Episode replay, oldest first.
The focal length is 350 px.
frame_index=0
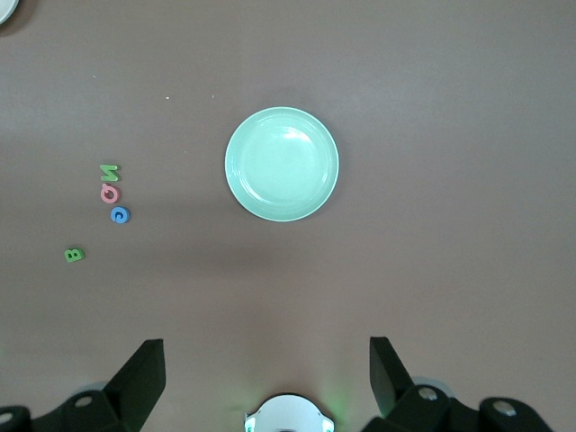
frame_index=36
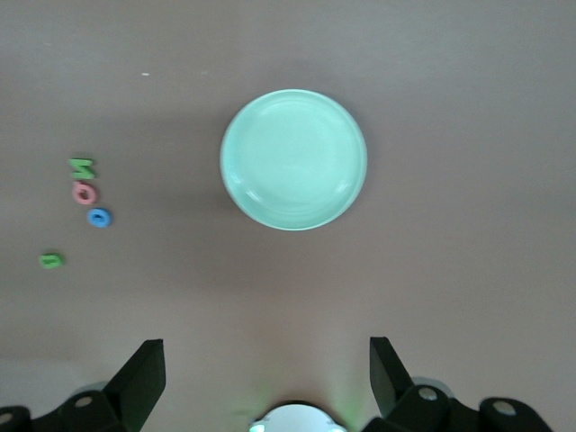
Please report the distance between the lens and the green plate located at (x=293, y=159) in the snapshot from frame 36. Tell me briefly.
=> Roughly 50.0 cm.
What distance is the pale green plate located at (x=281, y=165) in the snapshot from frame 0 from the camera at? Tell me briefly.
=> Roughly 62.5 cm from the viewpoint.
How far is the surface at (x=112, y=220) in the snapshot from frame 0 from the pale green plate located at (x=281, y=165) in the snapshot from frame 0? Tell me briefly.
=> approx 34.1 cm
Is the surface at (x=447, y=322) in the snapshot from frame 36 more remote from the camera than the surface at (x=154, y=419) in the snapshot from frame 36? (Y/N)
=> N
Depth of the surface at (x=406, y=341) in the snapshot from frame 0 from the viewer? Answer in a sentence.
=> The surface at (x=406, y=341) in the snapshot from frame 0 sits about 69.0 cm away.
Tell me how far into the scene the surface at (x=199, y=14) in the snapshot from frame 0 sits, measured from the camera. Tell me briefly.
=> 58.3 cm or so.
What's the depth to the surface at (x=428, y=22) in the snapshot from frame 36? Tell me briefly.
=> 43.2 cm.
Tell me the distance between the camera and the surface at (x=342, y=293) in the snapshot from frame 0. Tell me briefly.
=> About 67.4 cm from the camera.
